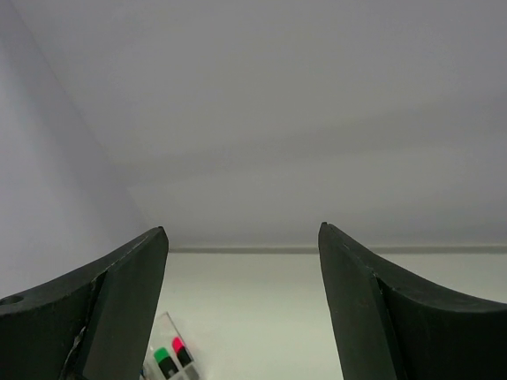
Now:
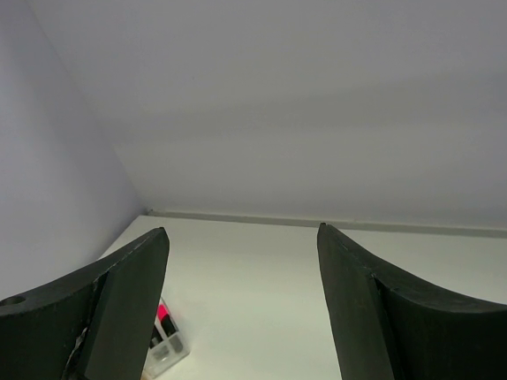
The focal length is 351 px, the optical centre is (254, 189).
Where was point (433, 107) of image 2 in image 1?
[421, 131]
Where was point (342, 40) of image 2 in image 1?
[330, 77]
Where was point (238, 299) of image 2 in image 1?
[251, 327]
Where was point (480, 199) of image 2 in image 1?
[478, 215]
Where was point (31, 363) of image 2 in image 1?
on the gripper
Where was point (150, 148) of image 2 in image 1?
[161, 187]
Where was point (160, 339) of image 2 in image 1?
[176, 370]
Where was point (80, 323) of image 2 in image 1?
on the gripper
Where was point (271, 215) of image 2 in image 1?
[279, 244]
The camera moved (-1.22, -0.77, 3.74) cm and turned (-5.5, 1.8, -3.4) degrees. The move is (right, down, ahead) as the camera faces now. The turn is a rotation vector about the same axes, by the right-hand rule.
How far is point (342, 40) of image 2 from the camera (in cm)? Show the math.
In image 1: (330, 77)
Lens distortion: small
Without the rotation = (330, 77) rotated by (5.5, -1.8, 3.4) degrees = (329, 44)
Parallax in x = 329 - 342 = -13 px
Pixels from centre = 329 - 254 = 75 px
Depth = (focal length * move right - pixels from centre * move ahead) / parallax = (351 * (-1.22) - 75 * 3.74) / (-13) = (-428.22 - 280.5) / (-13) = -708.72 / (-13) = 54.5 cm
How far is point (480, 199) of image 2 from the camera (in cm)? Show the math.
In image 1: (478, 215)
Lens distortion: small
Without the rotation = (478, 215) rotated by (5.5, -1.8, 3.4) degrees = (461, 194)
Parallax in x = 461 - 480 = -19 px
Pixels from centre = 461 - 254 = 207 px
Depth = (focal length * move right - pixels from centre * move ahead) / parallax = (351 * (-1.22) - 207 * 3.74) / (-19) = (-428.22 - 774.18) / (-19) = -1202.4 / (-19) = 63.3 cm
